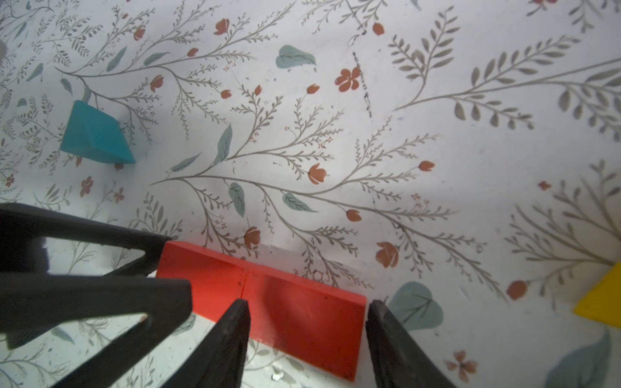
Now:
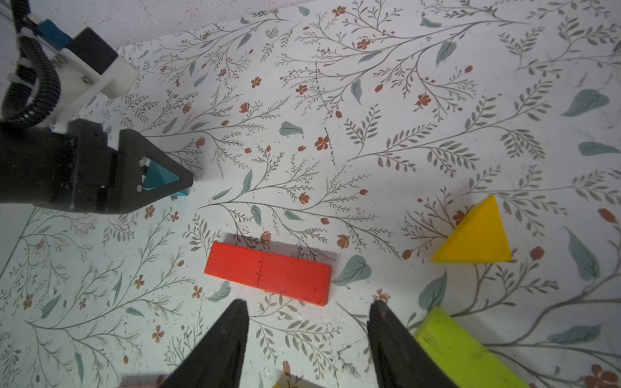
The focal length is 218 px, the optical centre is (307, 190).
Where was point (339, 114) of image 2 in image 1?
[379, 29]
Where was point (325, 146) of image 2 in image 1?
[354, 85]
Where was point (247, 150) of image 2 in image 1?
[225, 94]
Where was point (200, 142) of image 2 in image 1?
[157, 83]
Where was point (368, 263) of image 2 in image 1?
[436, 298]
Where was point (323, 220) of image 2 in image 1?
[351, 214]
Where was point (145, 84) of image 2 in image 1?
[86, 2]
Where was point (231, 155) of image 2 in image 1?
[201, 101]
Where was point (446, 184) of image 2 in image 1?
[603, 154]
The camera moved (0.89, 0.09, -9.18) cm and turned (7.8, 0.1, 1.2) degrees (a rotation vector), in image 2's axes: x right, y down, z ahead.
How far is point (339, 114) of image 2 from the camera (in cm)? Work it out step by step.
Match in image 1: (379, 29)
Lens distortion: small, but non-square pixels can throw off triangulation
Depth ≈ 24.5 cm
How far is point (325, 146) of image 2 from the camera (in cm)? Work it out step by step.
Match in image 1: (354, 85)
Lens distortion: small, but non-square pixels can throw off triangulation
Depth ≈ 23.6 cm
